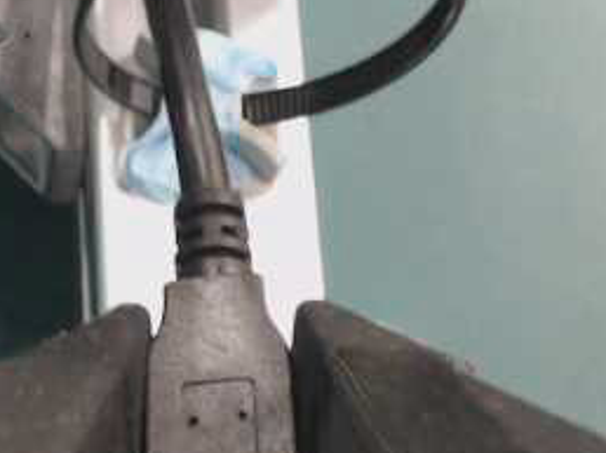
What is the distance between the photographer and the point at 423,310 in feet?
0.751

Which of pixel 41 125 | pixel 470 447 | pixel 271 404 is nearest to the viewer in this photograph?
pixel 470 447

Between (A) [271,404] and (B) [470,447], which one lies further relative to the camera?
(A) [271,404]

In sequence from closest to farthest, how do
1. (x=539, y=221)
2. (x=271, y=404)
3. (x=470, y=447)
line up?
(x=470, y=447), (x=271, y=404), (x=539, y=221)

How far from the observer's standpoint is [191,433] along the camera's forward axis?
0.135 meters

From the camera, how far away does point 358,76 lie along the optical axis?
0.186 m

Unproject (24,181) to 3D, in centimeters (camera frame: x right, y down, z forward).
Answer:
(-4.1, -0.7, 21.9)

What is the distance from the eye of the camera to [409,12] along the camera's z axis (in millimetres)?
252

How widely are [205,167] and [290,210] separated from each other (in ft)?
0.149

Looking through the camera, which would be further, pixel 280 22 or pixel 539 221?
pixel 539 221

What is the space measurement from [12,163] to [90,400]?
0.105 meters

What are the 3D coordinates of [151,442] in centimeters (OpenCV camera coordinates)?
(-1.4, 2.0, 13.4)

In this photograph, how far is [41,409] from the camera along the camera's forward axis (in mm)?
108

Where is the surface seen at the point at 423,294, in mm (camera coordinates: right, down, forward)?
(18, 10, 230)

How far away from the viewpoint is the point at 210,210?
0.149 meters

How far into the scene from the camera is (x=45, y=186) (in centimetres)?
20.9

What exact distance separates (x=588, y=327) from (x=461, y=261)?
0.022 m

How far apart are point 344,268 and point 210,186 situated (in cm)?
8.1

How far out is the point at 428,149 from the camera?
24.1 cm

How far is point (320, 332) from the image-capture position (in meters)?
0.131

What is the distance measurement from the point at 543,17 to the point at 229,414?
0.141 metres

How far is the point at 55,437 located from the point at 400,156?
0.145 meters
